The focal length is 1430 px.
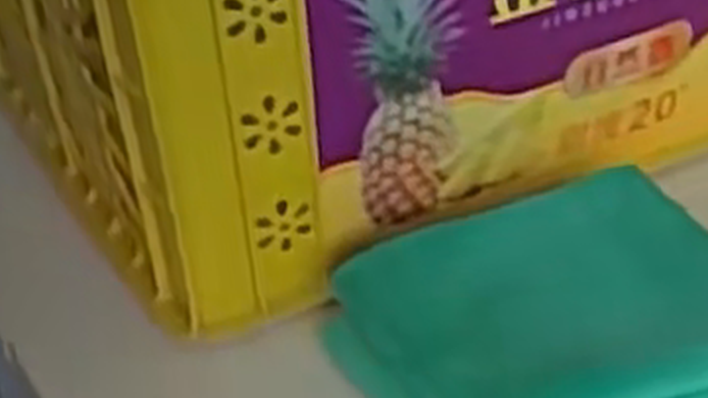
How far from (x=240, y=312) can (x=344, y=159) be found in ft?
0.31

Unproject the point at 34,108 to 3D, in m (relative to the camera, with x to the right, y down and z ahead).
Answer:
(-0.207, -0.058, 0.935)

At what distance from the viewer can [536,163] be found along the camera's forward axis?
78.6 centimetres

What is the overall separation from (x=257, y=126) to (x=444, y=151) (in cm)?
10.7

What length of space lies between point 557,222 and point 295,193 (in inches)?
5.16

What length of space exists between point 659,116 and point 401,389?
290mm

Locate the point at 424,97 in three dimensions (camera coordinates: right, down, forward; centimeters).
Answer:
(3.5, -5.1, 71.3)

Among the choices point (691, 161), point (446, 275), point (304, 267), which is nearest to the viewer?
point (446, 275)

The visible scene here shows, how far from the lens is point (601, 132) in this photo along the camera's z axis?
31.89 inches

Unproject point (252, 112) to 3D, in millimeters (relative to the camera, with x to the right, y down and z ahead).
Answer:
(-48, -41, 684)

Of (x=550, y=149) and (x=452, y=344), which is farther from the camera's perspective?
(x=550, y=149)

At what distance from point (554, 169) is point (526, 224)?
0.349ft

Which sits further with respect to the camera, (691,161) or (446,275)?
(691,161)

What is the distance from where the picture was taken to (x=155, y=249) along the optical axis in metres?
0.73

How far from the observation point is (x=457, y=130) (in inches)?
29.06

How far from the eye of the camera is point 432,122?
727 mm

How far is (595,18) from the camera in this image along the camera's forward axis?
0.76 metres

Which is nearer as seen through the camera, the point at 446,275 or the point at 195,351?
the point at 446,275

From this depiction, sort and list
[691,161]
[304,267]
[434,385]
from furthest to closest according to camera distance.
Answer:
[691,161] → [304,267] → [434,385]

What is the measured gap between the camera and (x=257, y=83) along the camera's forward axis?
67.4 cm

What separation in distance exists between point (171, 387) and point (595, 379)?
1.48 meters

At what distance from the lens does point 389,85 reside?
2.304 feet

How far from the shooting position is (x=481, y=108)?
74.0 cm
